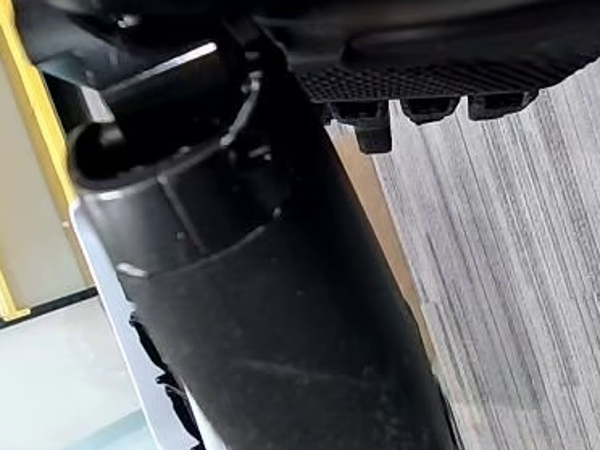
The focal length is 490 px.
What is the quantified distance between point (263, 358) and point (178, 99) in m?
0.034

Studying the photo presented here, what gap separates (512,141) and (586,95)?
131 millimetres

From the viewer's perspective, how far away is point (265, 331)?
6.2cm

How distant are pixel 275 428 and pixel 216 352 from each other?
0.014 meters

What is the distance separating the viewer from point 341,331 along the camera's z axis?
0.210 feet

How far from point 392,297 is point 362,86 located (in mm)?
33

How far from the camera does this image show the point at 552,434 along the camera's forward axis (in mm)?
811

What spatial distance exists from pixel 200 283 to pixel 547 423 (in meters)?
0.939

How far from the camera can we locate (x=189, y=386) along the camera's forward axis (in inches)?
2.76

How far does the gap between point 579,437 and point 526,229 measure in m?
0.367

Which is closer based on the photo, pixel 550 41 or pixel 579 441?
pixel 550 41

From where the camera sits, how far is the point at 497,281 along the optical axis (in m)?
0.806

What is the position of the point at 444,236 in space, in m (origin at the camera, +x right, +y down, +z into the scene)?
(0.266, 0.022, 0.870)

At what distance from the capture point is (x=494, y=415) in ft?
2.982

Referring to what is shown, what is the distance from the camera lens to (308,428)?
68 millimetres

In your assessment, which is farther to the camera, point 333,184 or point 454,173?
point 454,173

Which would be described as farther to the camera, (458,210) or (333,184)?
(458,210)

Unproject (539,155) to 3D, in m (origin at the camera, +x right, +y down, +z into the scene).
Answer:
(0.351, -0.101, 0.672)

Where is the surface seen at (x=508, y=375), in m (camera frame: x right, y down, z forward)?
(0.379, 0.274, 0.848)

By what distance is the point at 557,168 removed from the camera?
0.655m

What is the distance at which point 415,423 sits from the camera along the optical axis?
7.0 centimetres
